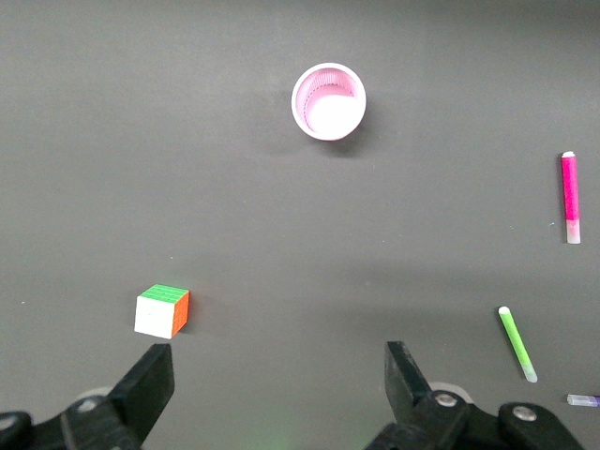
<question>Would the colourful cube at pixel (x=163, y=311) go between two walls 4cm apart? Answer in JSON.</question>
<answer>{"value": false}</answer>
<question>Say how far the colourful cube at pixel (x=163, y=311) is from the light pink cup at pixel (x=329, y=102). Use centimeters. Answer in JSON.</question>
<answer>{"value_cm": 40.0}</answer>
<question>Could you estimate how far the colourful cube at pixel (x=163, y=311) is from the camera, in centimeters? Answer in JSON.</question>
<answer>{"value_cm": 55.8}</answer>
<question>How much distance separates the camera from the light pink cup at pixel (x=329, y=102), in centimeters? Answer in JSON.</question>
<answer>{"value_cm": 51.7}</answer>
